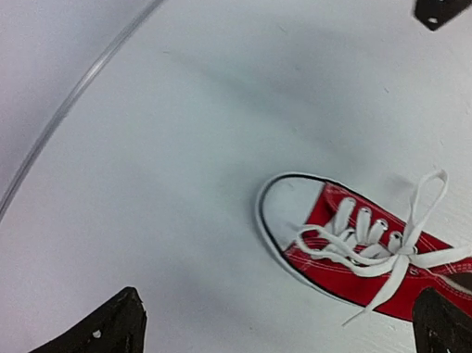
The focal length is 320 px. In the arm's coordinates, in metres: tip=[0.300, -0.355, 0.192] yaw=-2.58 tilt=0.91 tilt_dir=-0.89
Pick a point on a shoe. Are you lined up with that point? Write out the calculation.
Shoe: at (336, 240)
Where the gripper would land if it went straight down: (314, 297)
Error right in the picture ≈ 0.020 m
Error up in the picture ≈ 0.044 m
Picture right, in the arm's axes = (cos(yaw), sin(yaw)) = (cos(-2.58), sin(-2.58)) = (-0.846, -0.533)
Picture up, in the arm's axes = (-sin(yaw), cos(yaw)) = (0.533, -0.846)
Move = error right × picture right + error up × picture up = 0.020 × (-0.846, -0.533) + 0.044 × (0.533, -0.846) = (0.007, -0.048) m
New position = tip + move = (0.300, -0.355) + (0.007, -0.048) = (0.307, -0.403) m
Distance to move = √(0.007² + (-0.048)²) = 0.049 m
Lined up (within 0.02 m)? 0.049 ≥ 0.02, so no
